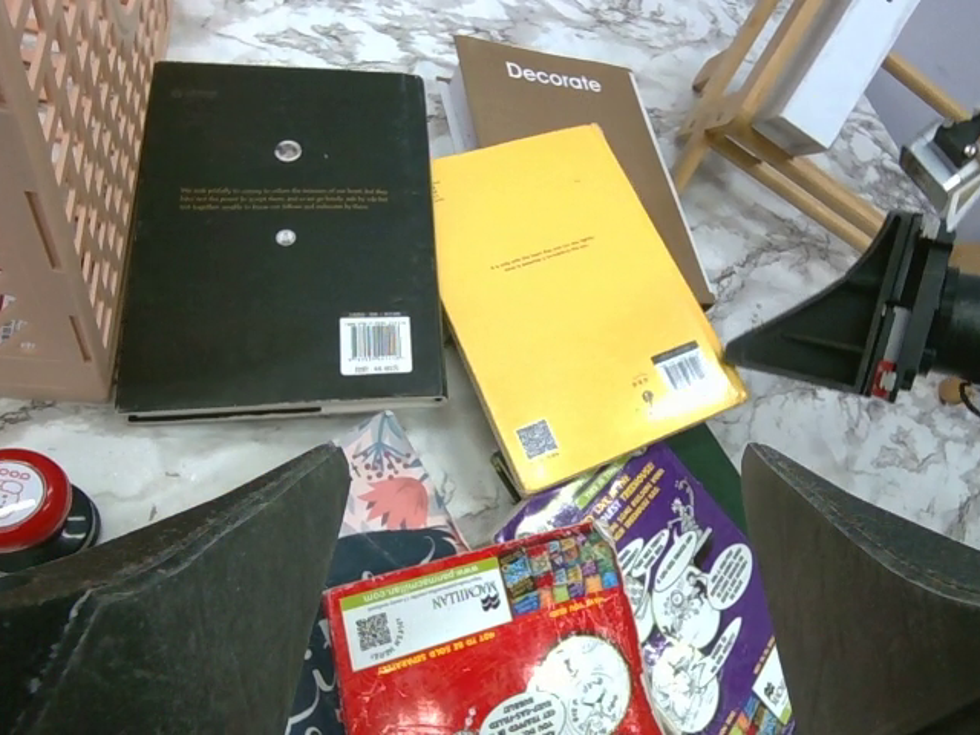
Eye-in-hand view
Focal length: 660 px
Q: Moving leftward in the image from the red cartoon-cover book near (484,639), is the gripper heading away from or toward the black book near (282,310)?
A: toward
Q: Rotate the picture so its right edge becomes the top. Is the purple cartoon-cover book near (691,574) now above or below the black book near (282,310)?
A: above
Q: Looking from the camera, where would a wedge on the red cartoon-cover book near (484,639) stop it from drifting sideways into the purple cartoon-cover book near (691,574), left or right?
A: right
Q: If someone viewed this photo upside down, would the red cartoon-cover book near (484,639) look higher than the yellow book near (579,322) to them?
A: yes
